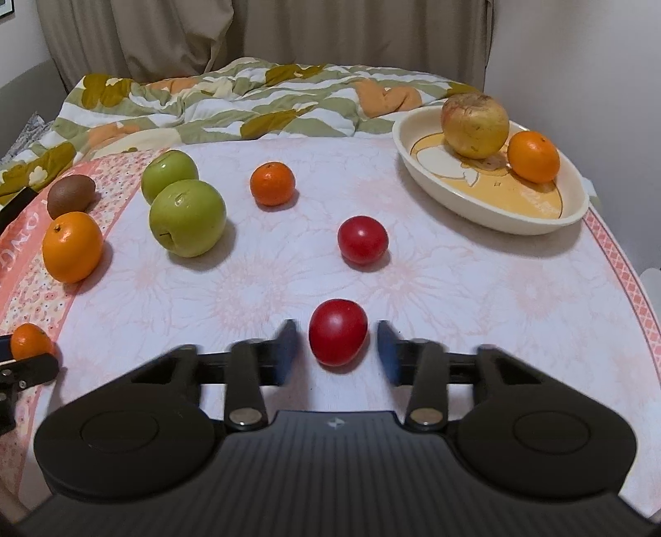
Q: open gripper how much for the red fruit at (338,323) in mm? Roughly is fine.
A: 26 mm
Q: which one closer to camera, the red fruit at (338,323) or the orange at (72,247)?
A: The red fruit
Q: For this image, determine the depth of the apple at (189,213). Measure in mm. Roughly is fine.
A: 177 mm
